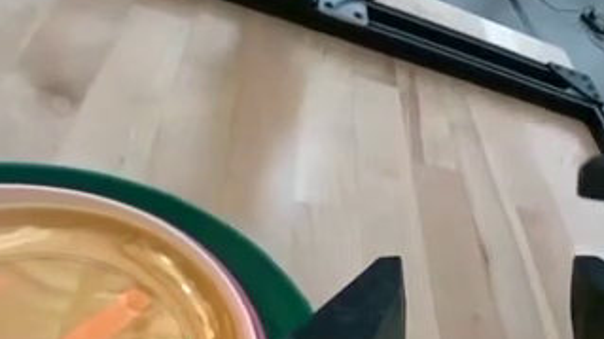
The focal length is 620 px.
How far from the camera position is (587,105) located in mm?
664

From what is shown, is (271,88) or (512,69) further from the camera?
(512,69)

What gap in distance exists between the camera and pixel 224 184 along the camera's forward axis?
412mm

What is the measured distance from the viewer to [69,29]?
486 millimetres

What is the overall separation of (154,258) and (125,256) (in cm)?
1.2

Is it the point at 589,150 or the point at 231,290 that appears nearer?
the point at 231,290

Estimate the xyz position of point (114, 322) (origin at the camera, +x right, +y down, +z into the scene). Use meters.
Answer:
(-0.081, 0.068, 0.289)

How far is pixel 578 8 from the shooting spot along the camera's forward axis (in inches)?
158.06

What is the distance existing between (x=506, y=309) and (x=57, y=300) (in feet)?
0.88

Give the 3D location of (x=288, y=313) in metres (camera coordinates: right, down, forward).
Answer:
(-0.006, 0.072, 0.313)

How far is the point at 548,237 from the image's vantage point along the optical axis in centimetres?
47.9

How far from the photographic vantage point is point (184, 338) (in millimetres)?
290

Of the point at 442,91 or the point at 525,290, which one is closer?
the point at 525,290

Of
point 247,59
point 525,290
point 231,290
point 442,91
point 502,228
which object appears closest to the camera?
point 231,290

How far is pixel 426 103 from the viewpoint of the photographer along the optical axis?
57.8cm

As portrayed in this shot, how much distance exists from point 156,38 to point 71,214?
0.783ft

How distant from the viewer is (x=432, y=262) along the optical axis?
16.26 inches

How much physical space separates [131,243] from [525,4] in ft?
12.44

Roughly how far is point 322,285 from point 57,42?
0.843 feet

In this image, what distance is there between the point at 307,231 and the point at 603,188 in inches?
7.43

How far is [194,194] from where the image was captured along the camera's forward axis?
1.299ft

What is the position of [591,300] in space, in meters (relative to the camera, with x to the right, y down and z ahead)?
(0.043, 0.020, 0.086)

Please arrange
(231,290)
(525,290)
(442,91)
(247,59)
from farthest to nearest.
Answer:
(442,91) > (247,59) > (525,290) > (231,290)
